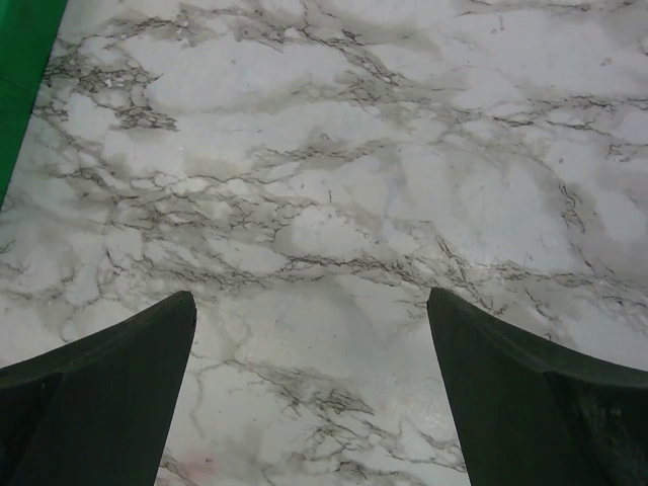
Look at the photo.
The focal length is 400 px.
The green tray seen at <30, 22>, left of the hand or right of it?
Answer:
Left.
What is the remaining forward travel for the fingers to reach the green tray?
Answer:
Around 31.7 cm.
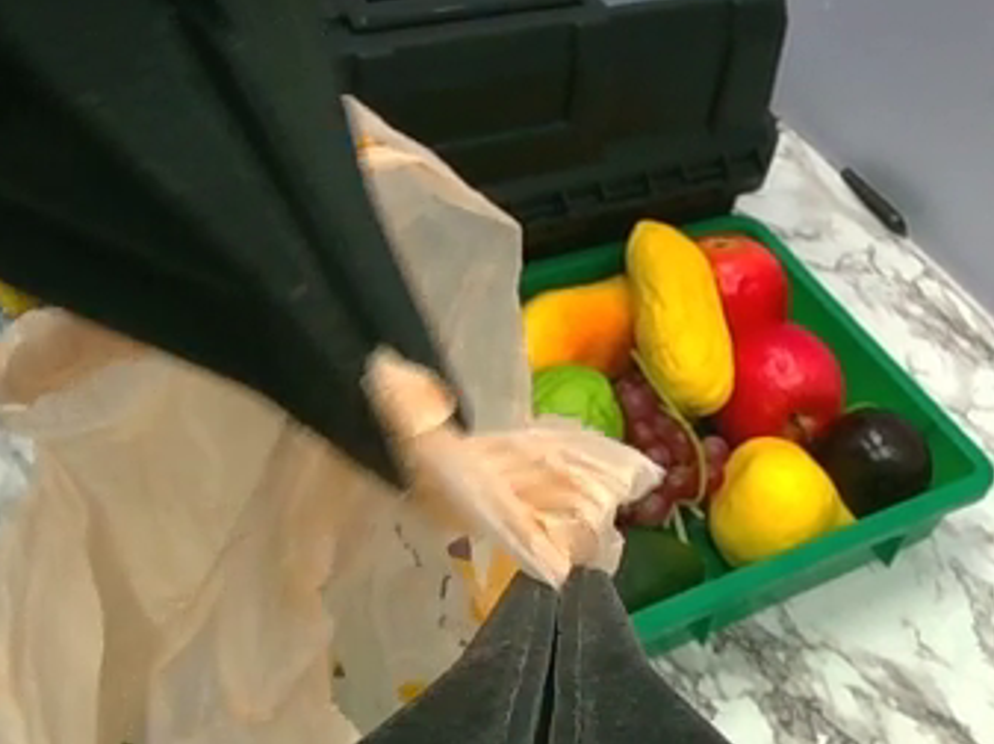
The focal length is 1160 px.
The green fruit seen at <659, 568>, left of the hand or right of it?
Answer:
Right.
What is the remaining forward travel for the fingers to reach the green fruit seen at <659, 568>?
Answer:
Around 23.0 cm.
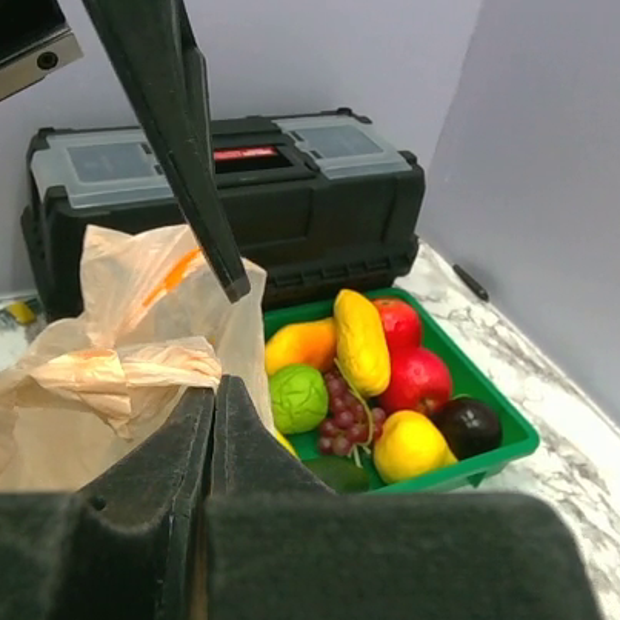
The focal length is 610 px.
The green fruit seen at <299, 399>, left of the hand or right of it?
Answer:
Right.
What is the remaining forward travel for the fingers to reach the green fruit seen at <299, 399>?
Answer:
Around 22.5 cm.
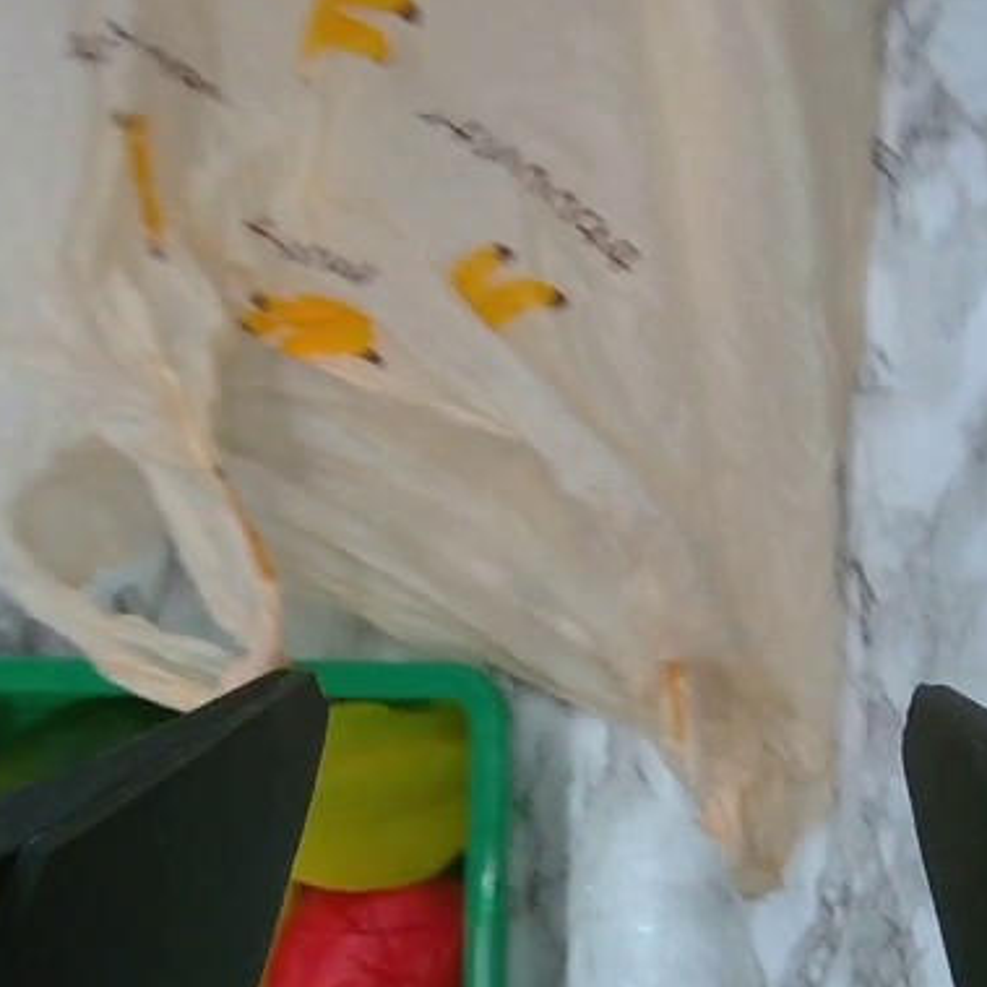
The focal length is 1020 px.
The red apple seen at <363, 970>, left of the hand or right of it?
Answer:
Left.
What is the remaining forward travel for the fingers to reach the bag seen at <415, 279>?
Answer:
Around 19.7 cm.
